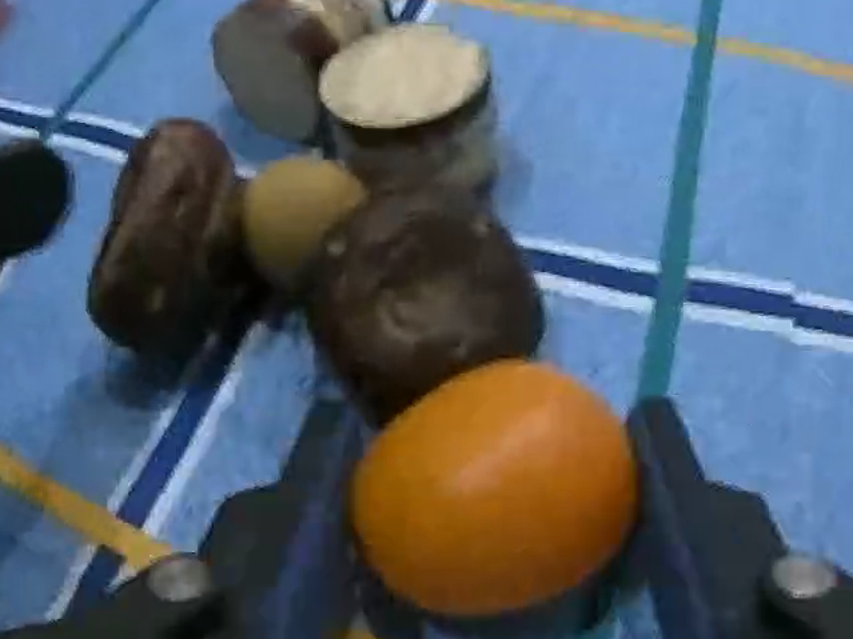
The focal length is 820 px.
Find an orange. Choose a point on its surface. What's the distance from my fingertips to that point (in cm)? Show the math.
Where the fingertips would meet: at (494, 444), depth ≈ 12.9 cm
Orange: at (494, 486), depth ≈ 9.7 cm
Ahead = object depth - fingertip depth = 9.7 - 12.9 = -3.2 cm
Right of the fingertips ≈ 0.0 cm
Down from the fingertips ≈ -0.4 cm
Distance = √(ahead² + right² + down²) = √((-3.2)² + 0.0² + (-0.4)²) = 3.2 cm
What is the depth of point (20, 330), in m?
0.149
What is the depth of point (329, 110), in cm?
15.1
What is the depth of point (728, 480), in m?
0.125
